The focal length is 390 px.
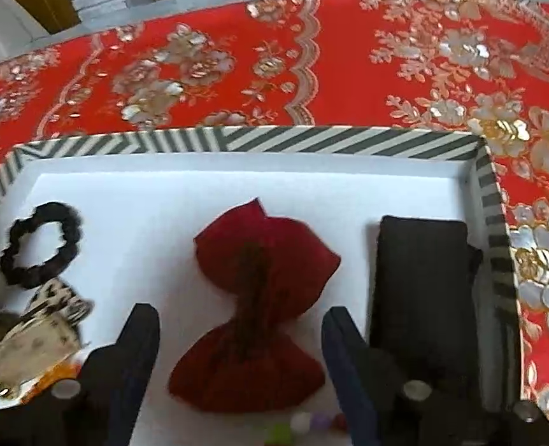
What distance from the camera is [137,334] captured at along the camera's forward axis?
9.6 cm

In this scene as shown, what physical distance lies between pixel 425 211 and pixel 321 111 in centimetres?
10.9

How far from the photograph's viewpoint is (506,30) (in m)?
0.296

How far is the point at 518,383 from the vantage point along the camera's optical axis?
0.115 m

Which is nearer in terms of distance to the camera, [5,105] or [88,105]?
[88,105]

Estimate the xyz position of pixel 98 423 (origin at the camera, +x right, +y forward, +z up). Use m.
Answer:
(-0.036, 0.067, -0.042)

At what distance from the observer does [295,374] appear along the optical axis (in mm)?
155

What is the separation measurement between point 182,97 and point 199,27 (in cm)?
13.4

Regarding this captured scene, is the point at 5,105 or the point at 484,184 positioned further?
the point at 5,105

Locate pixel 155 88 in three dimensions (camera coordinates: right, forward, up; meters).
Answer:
(-0.107, 0.327, 0.123)

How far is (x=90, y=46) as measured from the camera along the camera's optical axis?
0.414 metres

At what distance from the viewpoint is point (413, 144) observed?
0.196 meters

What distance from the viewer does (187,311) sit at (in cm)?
19.3

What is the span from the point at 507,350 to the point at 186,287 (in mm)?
158

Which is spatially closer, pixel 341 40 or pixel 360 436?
pixel 360 436

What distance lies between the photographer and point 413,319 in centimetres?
14.2

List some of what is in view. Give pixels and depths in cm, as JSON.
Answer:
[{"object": "red bow", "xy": [261, 307], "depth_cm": 16.8}]

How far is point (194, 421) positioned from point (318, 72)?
0.261 m
